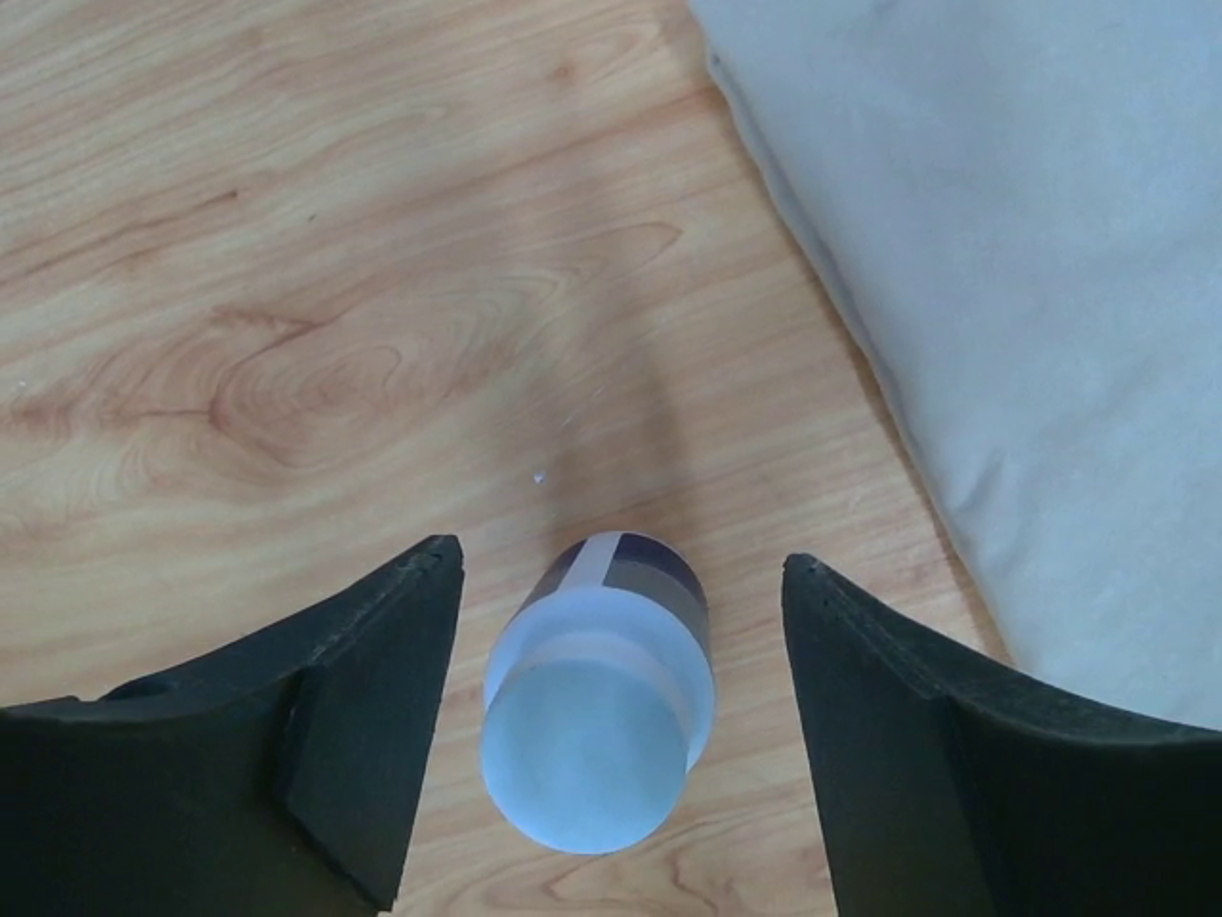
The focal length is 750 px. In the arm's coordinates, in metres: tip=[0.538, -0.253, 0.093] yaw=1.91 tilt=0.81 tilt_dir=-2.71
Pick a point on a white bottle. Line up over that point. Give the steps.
White bottle: at (600, 698)
Spot straight below the gripper: (645, 513)
Offset right in the picture ≈ 0.000 m
Offset up in the picture ≈ -0.021 m
Picture right, in the arm's axes = (cos(yaw), sin(yaw)) = (cos(1.91), sin(1.91)) = (-0.333, 0.943)
Picture up, in the arm's axes = (-sin(yaw), cos(yaw)) = (-0.943, -0.333)
Move = offset right × picture right + offset up × picture up = 0.000 × (-0.333, 0.943) + (-0.021) × (-0.943, -0.333) = (0.020, 0.007) m
Goal = tip + move = (0.538, -0.253) + (0.020, 0.007) = (0.558, -0.246) m
Length of the move = √(0.020² + 0.007²) = 0.021 m
Already lined up (within 0.02 m)? 0.021 ≥ 0.02, so no
